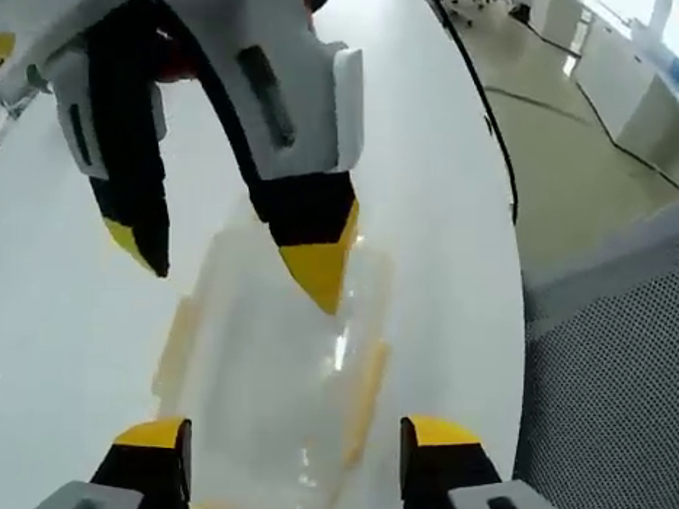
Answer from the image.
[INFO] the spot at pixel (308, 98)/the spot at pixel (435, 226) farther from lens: the spot at pixel (435, 226)
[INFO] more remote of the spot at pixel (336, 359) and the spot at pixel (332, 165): the spot at pixel (336, 359)
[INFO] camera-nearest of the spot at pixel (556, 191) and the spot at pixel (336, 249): the spot at pixel (336, 249)
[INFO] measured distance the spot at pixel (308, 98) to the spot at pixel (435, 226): 22.8 centimetres
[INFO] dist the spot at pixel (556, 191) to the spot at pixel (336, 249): 164.9 centimetres
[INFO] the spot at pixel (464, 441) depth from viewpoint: 8.4 centimetres
